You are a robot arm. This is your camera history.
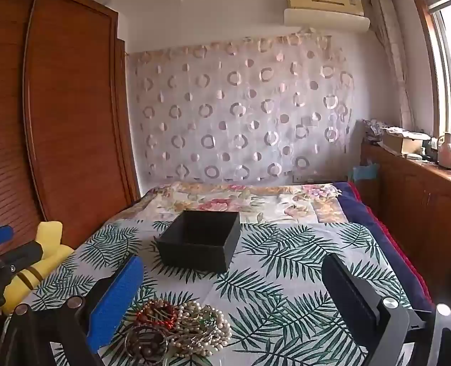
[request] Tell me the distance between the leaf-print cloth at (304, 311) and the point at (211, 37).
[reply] It comes to 2.36 m.
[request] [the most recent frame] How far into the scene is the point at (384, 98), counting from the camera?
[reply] That's 1.73 m.
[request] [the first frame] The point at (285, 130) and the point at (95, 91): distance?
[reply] Somewhere around 1.69 m.
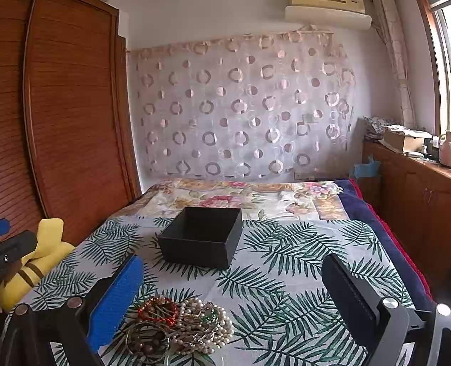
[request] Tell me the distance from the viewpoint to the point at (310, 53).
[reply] Roughly 1.75 m.
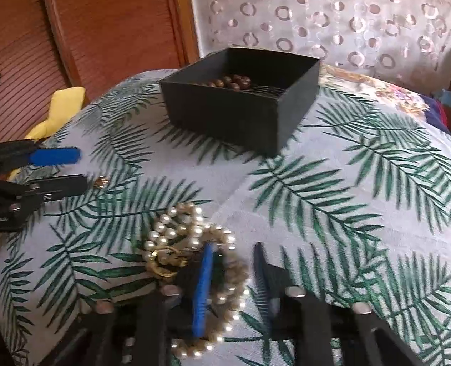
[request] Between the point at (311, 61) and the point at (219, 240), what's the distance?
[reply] Just about 0.21 m.
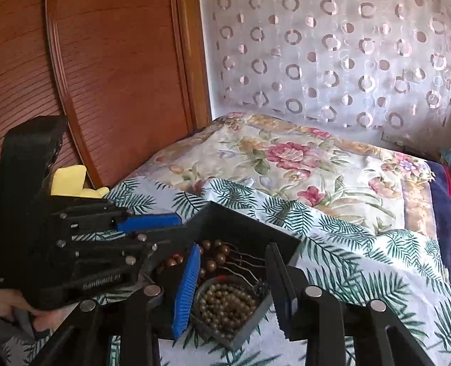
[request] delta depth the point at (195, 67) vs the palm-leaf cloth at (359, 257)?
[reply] Just about 1.66 m.
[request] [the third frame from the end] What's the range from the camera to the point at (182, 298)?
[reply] The depth is 0.30 m.
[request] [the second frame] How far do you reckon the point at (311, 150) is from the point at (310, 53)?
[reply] My estimate is 1.00 m.
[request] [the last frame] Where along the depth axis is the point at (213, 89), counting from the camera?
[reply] I'd say 2.18 m.
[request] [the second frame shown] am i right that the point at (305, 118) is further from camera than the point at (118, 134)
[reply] yes
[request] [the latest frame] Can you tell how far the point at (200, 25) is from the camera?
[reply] Approximately 1.74 m.
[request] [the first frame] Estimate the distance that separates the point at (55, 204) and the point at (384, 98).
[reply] I get 2.81 m.
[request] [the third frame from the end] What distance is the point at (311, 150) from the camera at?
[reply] 2.05 m.
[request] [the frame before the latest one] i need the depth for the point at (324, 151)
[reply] It's 0.18 m away.
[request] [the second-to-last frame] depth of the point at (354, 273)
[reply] Somewhere near 0.11 m.
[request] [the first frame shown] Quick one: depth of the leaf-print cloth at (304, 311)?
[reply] Approximately 0.25 m.
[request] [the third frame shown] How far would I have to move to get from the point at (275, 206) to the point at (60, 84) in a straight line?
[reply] Just about 0.96 m.
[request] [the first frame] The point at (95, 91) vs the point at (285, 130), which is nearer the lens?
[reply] I'd say the point at (95, 91).
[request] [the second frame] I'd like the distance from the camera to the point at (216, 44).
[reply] Somewhere near 1.89 m.
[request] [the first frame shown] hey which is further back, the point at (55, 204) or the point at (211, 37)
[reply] The point at (211, 37) is more distant.
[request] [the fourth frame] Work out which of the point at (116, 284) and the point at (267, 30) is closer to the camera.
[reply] The nearer one is the point at (116, 284).
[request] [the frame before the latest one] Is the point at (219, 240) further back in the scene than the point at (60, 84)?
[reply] no
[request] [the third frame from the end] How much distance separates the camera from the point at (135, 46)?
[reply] Close to 2.00 m.
